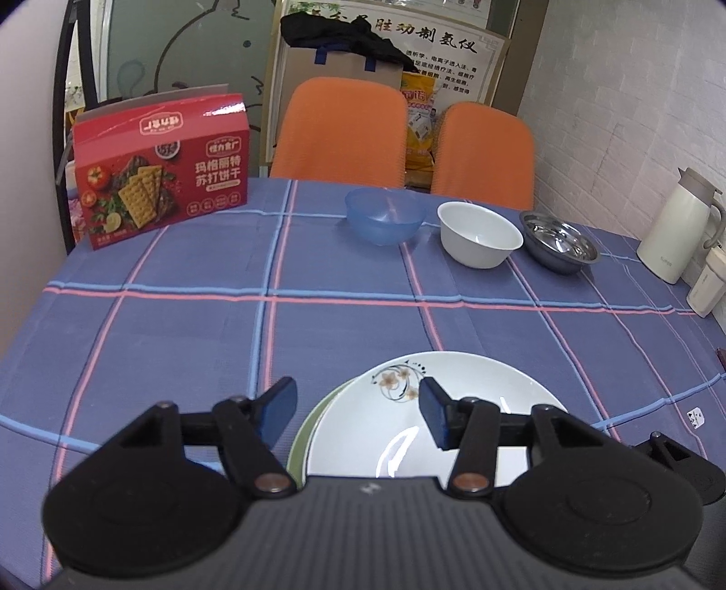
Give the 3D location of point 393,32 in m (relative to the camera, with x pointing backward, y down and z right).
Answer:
(-0.998, -1.041, 0.069)

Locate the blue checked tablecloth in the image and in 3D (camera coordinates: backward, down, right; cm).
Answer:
(182,327), at (-25.1, 2.2, -16.3)

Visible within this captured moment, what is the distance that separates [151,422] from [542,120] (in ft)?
4.77

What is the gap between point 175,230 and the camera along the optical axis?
13.83 inches

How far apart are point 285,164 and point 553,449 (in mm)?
924

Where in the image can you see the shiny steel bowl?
(559, 242)

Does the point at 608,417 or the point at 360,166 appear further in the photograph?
the point at 360,166

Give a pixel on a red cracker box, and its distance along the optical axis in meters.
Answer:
(159, 177), 0.314 meters

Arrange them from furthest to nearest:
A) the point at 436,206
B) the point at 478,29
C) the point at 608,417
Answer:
the point at 478,29 → the point at 436,206 → the point at 608,417

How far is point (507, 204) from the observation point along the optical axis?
3.307ft

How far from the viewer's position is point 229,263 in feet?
1.07

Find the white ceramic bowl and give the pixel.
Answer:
(479, 234)

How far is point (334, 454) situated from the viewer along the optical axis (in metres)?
0.17

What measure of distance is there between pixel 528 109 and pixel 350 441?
1485 mm

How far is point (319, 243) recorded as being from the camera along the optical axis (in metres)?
0.38

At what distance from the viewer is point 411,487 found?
2.39 inches

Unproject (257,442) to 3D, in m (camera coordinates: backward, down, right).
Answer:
(-0.074, 0.034, -0.029)

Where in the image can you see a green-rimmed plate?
[305,443]

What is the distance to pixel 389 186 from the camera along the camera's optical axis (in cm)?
88.8

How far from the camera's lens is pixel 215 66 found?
1015 mm

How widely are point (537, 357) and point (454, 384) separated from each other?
0.13 metres

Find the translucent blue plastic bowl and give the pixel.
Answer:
[385,217]

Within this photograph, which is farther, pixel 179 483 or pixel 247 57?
pixel 247 57
